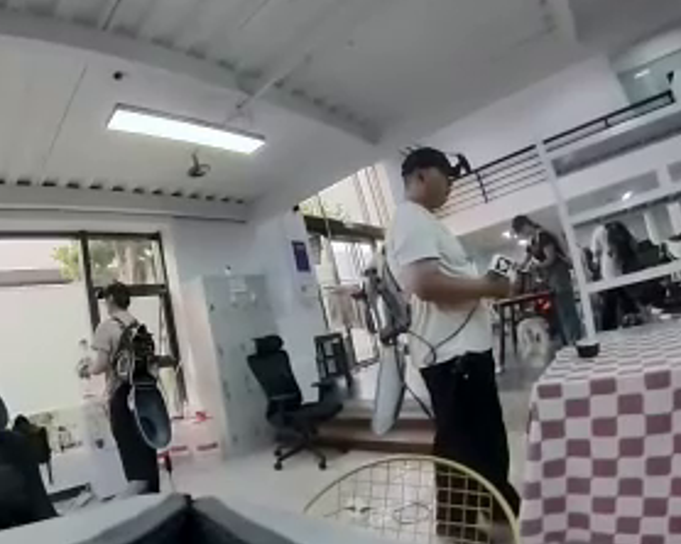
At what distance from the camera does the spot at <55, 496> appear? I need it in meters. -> Close to 2.151 m.
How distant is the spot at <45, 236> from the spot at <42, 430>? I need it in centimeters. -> I get 195.4 cm.
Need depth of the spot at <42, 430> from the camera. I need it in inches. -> 88.5 in from the camera.
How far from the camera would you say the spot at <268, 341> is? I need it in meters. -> I'd say 3.434 m.
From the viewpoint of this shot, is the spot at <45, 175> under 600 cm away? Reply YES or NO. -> YES
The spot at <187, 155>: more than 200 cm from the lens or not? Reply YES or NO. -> YES
